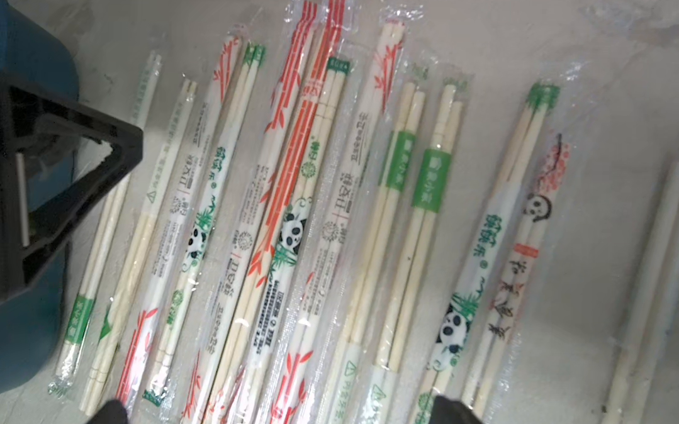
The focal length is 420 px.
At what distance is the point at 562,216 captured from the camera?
20.4cm

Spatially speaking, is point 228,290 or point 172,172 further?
point 172,172

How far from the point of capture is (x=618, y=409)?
19.1 centimetres

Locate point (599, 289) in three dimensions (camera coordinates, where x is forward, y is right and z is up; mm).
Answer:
(199, 108, -30)

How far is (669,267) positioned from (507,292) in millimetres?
60

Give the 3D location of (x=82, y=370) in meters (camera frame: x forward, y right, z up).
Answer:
(0.249, -0.162, -0.093)

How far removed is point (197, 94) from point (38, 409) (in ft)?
0.706

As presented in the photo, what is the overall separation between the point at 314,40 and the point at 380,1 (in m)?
0.040

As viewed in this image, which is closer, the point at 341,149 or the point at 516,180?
the point at 516,180

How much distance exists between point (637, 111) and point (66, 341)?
32.7 cm

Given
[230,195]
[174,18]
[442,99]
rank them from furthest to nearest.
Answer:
[174,18] > [230,195] > [442,99]

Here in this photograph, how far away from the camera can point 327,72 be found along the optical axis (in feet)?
0.762

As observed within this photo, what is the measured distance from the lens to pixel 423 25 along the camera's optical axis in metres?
0.227

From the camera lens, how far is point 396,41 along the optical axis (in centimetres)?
22.7

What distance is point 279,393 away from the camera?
22.0 centimetres

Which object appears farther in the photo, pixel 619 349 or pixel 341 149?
pixel 341 149

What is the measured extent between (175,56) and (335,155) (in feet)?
0.413

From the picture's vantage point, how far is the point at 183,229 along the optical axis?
0.241 metres

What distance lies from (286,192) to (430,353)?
10.3 cm

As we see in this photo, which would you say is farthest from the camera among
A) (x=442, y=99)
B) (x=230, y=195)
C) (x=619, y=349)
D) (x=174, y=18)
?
(x=174, y=18)

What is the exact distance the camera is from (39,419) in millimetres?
252

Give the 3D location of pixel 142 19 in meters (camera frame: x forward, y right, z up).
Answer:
(0.268, -0.135, 0.122)

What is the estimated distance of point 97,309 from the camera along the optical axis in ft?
0.831
